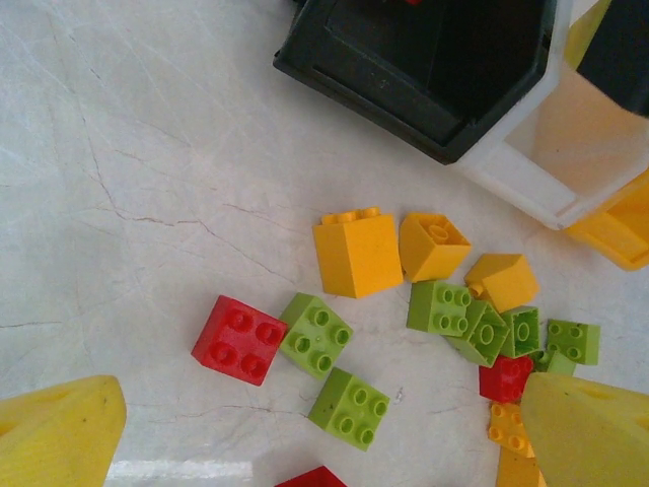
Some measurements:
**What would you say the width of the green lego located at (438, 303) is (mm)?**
36 mm

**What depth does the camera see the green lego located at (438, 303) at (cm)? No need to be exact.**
24 cm

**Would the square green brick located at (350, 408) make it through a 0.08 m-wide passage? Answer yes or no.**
Yes

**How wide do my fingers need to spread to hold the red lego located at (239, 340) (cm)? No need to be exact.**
3 cm

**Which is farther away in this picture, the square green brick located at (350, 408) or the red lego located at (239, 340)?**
The square green brick

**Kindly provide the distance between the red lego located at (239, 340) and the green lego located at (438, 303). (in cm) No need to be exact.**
13 cm

